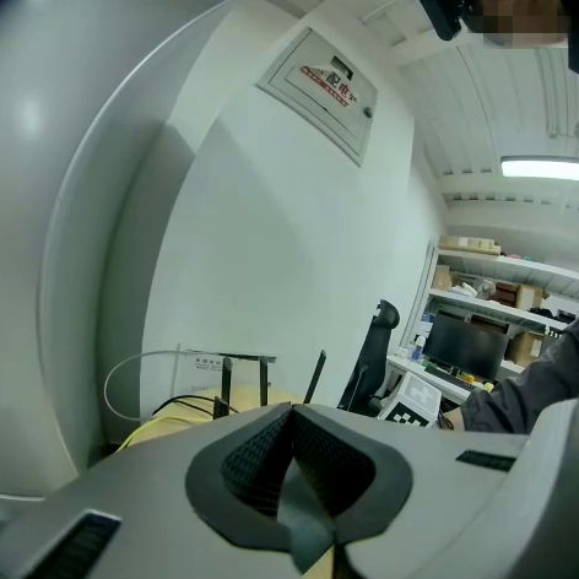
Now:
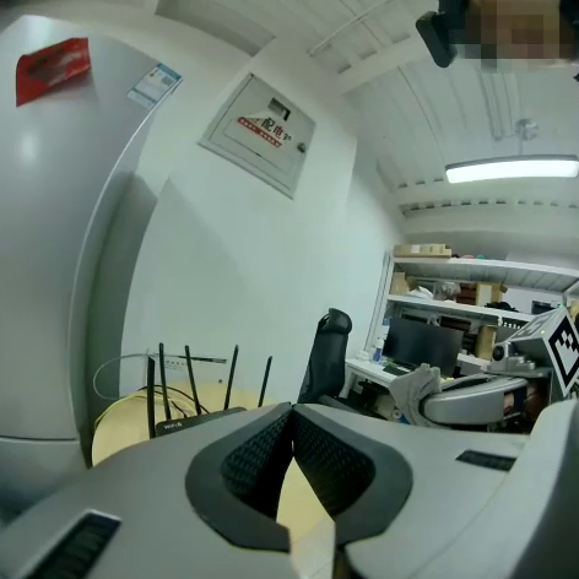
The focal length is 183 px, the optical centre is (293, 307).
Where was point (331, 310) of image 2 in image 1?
[382, 302]
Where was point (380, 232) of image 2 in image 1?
[426, 220]
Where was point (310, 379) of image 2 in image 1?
[356, 379]
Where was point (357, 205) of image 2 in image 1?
[407, 188]
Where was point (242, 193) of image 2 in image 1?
[308, 150]
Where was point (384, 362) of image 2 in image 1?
[423, 361]
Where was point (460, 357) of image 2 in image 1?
[502, 363]
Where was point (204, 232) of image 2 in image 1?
[261, 191]
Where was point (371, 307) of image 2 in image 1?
[411, 300]
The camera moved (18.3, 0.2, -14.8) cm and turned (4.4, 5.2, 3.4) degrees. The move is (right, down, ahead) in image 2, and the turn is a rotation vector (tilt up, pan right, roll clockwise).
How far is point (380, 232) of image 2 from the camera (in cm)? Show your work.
In image 1: (426, 220)
Lens distortion: too large to triangulate
Estimated depth ≈ 189.9 cm
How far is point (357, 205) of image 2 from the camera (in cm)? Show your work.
In image 1: (407, 188)
Lens distortion: too large to triangulate
Estimated depth ≈ 155.4 cm
